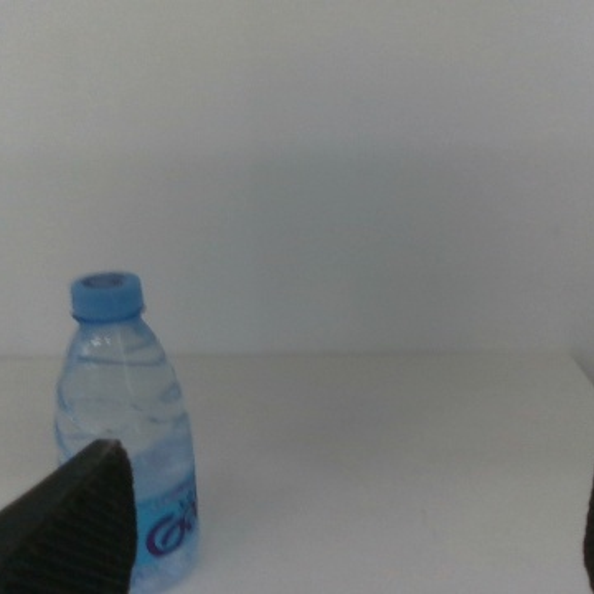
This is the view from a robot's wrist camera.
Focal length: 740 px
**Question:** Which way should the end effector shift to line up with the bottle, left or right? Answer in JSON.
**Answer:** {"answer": "left"}

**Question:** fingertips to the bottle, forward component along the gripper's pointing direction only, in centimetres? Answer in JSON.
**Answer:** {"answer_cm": 20.6}

